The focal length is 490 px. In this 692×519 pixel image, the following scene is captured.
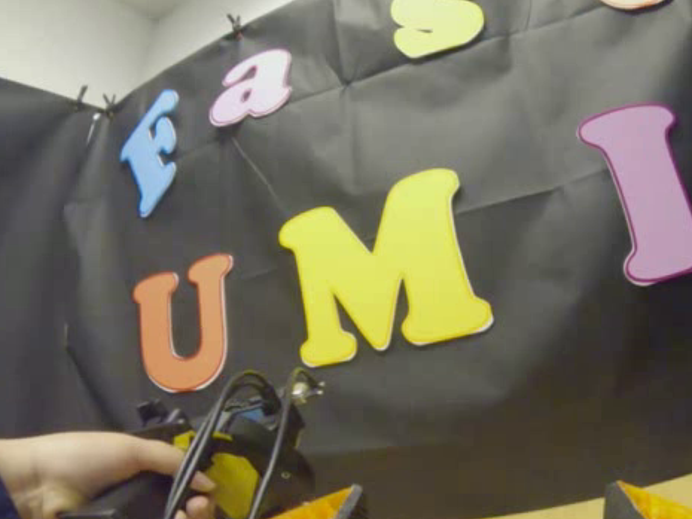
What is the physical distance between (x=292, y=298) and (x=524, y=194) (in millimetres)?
455

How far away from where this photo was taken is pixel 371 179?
86.5 cm

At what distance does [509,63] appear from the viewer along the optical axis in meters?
0.812

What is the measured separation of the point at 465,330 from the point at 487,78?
1.775ft

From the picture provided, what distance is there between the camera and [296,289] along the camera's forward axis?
87.3 centimetres

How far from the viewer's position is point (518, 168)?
0.718 metres

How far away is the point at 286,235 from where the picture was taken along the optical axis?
0.918 meters

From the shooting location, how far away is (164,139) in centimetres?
124.5

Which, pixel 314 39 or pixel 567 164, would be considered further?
pixel 314 39

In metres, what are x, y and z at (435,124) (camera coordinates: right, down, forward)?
(0.153, -0.284, 0.842)

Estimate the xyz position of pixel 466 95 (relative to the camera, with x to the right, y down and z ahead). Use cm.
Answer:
(20.9, -35.2, 83.3)

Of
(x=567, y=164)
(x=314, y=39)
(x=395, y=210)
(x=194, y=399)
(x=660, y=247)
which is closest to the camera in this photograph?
(x=660, y=247)

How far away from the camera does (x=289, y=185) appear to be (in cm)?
96.0

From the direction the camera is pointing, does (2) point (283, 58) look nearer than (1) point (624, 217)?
No

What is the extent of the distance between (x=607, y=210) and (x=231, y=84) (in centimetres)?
101.7

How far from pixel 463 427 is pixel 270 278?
0.472 m

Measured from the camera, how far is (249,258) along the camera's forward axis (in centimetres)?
95.6

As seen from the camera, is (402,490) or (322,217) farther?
(322,217)

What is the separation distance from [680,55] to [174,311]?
1.148 meters

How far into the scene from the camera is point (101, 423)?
1029 millimetres

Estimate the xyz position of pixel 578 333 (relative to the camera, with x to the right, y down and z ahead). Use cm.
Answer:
(31.6, 11.8, 59.6)

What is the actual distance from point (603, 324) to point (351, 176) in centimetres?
53.8

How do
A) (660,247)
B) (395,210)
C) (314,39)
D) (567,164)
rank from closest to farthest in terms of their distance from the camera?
(660,247), (567,164), (395,210), (314,39)
